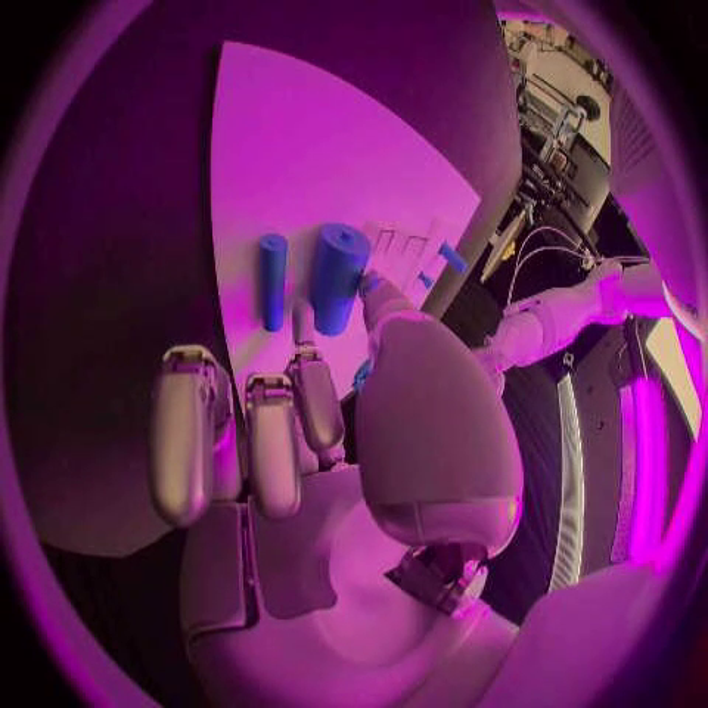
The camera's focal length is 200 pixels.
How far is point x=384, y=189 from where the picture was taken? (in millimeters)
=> Relative to the camera, point x=384, y=189 sits at a depth of 131 mm.
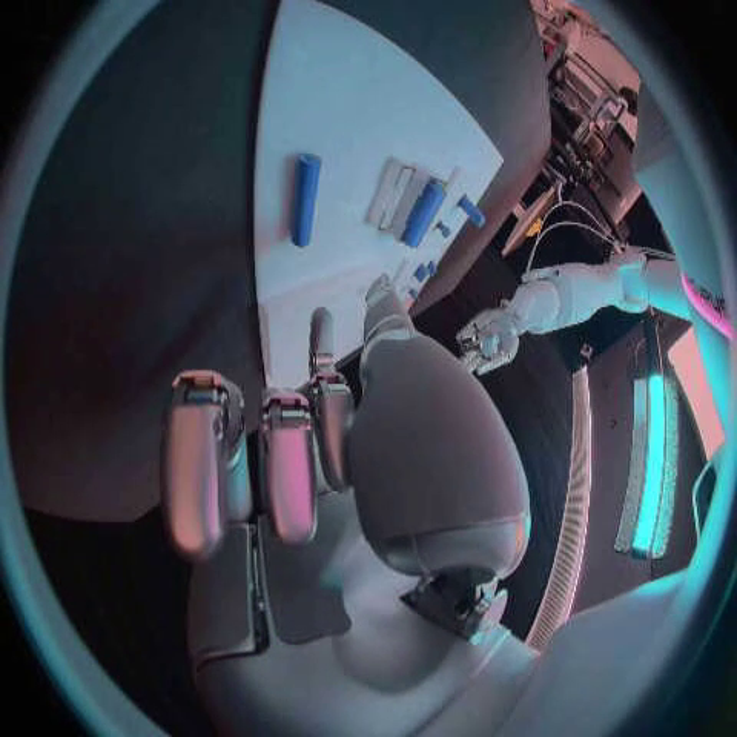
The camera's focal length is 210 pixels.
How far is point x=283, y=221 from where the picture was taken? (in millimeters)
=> Relative to the camera, point x=283, y=221 sits at a depth of 124 mm.
